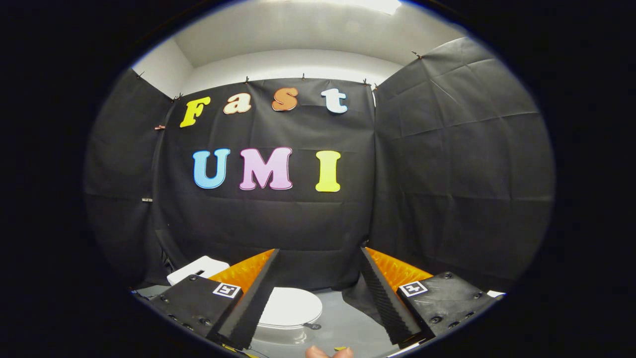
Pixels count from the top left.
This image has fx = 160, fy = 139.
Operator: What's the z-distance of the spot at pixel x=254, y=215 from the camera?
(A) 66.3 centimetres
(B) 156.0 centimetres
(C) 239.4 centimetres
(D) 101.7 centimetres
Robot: D
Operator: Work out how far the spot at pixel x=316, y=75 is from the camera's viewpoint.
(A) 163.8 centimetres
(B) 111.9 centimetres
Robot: B
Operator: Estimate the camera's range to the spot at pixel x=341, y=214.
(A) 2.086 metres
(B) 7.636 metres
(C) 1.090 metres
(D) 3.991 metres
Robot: C
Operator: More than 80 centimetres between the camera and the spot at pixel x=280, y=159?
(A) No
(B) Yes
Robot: B
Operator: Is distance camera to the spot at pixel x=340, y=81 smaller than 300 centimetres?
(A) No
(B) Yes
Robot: B
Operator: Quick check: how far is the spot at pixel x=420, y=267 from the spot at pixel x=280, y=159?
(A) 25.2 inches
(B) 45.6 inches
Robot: B
